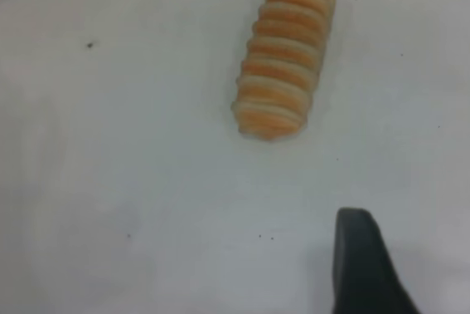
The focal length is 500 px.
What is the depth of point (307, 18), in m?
0.407
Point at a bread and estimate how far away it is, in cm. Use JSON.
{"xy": [281, 66], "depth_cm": 39.6}
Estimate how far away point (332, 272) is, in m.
0.391
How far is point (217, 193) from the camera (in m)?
0.415
